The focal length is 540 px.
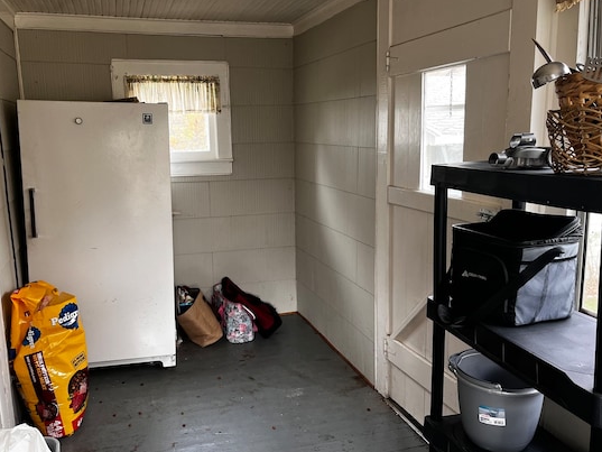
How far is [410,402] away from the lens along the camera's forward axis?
111 inches

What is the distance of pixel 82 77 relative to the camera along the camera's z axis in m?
3.66

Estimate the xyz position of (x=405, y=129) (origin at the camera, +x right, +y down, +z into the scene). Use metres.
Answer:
(0.51, -0.48, 2.70)

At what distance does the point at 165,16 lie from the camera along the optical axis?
3.67 m

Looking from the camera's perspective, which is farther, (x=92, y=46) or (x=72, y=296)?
(x=92, y=46)

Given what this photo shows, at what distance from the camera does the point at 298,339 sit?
3911 millimetres

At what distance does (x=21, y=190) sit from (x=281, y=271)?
2020 mm

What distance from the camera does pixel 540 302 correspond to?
5.03 ft

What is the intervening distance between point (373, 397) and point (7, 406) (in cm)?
188

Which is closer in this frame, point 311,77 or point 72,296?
point 72,296

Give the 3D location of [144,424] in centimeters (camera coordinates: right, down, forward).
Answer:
(-82, 104, 280)

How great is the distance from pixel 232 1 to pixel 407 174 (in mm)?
1588

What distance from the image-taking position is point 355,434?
8.88ft

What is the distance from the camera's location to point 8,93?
3127 mm

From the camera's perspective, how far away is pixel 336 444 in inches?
103

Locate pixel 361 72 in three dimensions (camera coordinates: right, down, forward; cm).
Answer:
(34, -87, 307)

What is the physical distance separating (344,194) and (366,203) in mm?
300

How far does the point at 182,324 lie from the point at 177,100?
1.60 meters

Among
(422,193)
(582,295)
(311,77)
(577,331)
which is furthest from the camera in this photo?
(311,77)

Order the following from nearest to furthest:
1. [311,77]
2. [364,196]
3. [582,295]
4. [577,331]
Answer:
[577,331]
[582,295]
[364,196]
[311,77]

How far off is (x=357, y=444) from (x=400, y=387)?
439 millimetres

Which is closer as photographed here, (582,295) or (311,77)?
(582,295)

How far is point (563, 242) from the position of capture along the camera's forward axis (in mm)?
1489
